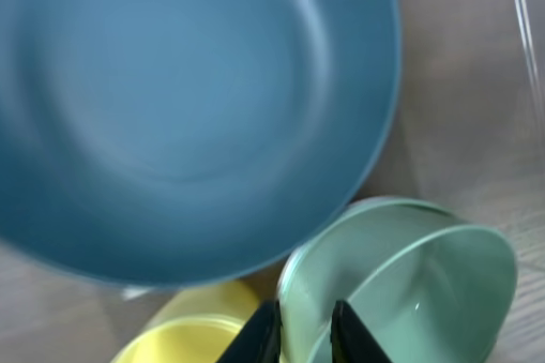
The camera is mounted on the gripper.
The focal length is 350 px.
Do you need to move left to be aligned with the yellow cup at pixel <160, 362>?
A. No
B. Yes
B
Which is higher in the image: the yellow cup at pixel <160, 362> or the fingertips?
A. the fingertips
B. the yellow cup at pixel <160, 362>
A
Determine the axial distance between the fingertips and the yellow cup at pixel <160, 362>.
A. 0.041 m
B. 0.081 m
A
